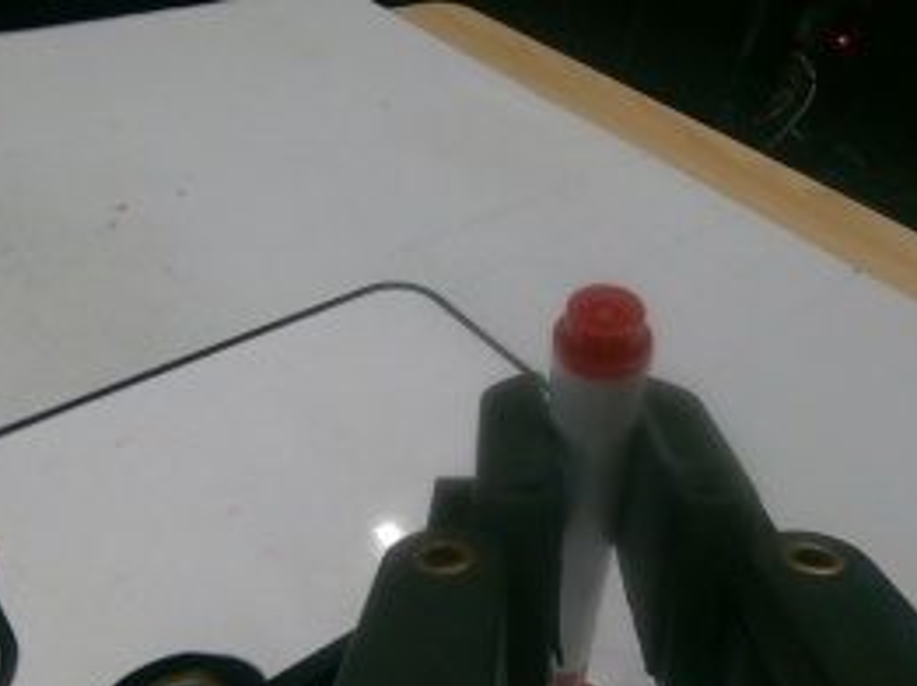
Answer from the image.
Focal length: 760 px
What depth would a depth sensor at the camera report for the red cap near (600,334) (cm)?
8.5 cm

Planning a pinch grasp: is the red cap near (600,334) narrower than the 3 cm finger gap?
yes

